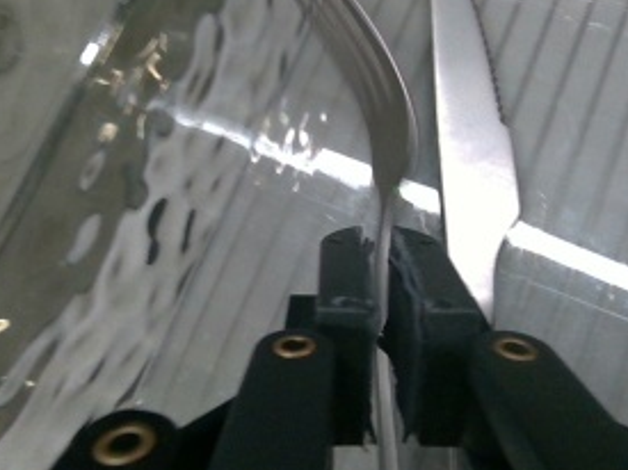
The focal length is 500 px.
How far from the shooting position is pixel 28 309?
0.290ft

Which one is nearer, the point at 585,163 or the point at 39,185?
the point at 39,185

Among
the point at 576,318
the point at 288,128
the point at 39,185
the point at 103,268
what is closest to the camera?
the point at 39,185

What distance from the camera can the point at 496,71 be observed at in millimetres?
147

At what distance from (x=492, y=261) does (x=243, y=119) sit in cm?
8.0

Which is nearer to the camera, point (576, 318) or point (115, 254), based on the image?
point (115, 254)

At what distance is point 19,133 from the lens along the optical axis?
11.1cm

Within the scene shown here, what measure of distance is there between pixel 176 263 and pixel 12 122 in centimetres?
5.1

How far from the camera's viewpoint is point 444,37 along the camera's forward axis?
149 millimetres

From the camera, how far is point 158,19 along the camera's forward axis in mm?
93

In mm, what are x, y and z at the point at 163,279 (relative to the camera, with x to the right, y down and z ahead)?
(-40, 12, 133)

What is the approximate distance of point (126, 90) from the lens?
9.2 cm

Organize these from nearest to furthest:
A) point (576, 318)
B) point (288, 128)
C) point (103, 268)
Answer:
point (103, 268), point (576, 318), point (288, 128)

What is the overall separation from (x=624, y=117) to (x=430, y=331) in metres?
0.109

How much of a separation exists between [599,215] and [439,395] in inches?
3.61

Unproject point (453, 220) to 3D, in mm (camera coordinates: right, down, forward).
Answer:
(39, -4, 137)

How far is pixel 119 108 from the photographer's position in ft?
0.302

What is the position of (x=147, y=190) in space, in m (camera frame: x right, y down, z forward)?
(-0.037, -0.010, 0.110)

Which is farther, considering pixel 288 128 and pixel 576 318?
pixel 288 128

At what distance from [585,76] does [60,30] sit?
0.140 metres

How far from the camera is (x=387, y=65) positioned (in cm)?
15.1

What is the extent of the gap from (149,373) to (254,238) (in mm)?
49

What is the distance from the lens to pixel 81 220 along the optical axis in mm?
93
